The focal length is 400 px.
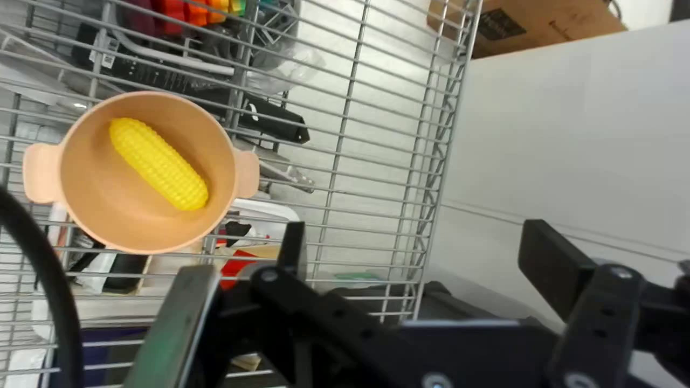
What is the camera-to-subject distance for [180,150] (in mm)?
329

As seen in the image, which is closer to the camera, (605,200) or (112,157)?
(112,157)

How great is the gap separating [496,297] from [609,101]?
19.15 inches

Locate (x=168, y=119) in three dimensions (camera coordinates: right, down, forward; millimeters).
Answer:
(-135, -58, 303)

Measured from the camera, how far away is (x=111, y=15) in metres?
0.68

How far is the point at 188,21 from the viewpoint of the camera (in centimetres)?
66.5

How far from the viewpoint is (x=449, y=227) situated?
1.09m

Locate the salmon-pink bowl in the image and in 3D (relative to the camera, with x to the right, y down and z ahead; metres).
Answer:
(102,219), at (-0.178, 0.018, 0.292)

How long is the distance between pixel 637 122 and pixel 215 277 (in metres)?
0.90

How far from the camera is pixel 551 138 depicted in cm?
90.4

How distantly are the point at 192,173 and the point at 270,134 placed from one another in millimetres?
549

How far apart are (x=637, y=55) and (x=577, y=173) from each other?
0.834 feet

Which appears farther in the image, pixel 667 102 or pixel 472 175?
pixel 472 175

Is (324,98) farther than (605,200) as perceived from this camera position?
Yes

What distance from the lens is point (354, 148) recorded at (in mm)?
1147

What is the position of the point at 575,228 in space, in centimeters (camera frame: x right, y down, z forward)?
(47.6, 6.9, 81.8)

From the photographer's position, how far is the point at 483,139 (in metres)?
1.06

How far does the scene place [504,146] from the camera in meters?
1.00
